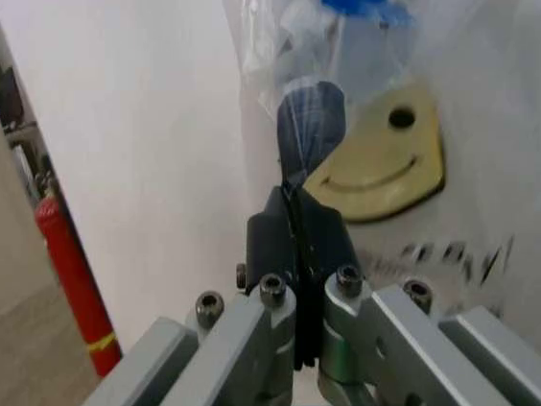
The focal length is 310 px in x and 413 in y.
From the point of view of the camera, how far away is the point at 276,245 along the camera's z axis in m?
0.106

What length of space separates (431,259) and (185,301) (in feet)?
1.518

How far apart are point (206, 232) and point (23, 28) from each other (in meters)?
0.581

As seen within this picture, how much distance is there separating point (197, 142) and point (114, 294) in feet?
1.646

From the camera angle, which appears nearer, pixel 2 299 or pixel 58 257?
pixel 58 257

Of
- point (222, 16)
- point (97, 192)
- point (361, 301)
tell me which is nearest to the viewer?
point (361, 301)

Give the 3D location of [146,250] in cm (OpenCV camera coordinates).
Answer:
(-26.7, 7.7, 65.0)

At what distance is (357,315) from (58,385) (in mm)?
1193

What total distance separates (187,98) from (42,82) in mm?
476

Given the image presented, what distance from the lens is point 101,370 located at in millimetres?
893

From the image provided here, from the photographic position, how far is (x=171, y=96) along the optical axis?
1.584 ft

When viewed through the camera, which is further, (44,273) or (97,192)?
(44,273)

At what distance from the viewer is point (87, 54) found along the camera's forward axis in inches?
22.40

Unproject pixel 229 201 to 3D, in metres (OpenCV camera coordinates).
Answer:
(-0.064, -0.002, 0.480)

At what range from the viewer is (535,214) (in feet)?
0.938

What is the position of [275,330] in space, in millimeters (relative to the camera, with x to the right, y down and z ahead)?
(1, 26, 84)

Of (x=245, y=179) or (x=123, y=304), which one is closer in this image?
(x=245, y=179)

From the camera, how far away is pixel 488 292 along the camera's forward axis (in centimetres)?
32.6

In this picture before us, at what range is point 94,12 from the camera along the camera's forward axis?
52.6 cm

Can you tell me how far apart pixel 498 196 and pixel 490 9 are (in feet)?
0.404

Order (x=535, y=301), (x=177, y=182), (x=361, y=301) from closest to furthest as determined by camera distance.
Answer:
(x=361, y=301), (x=535, y=301), (x=177, y=182)

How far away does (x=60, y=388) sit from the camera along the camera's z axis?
37.04 inches

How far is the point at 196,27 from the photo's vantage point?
16.59 inches
